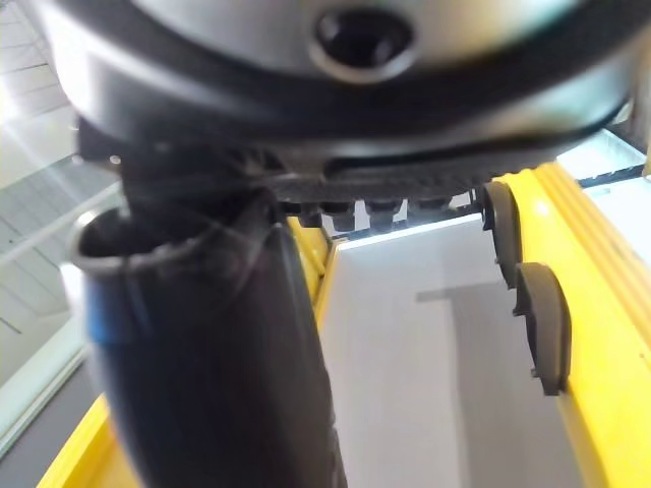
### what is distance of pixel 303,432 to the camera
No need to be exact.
about 7 cm

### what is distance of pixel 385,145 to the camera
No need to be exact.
about 6 cm

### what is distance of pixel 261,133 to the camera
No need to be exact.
about 6 cm

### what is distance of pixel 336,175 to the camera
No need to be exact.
about 7 cm

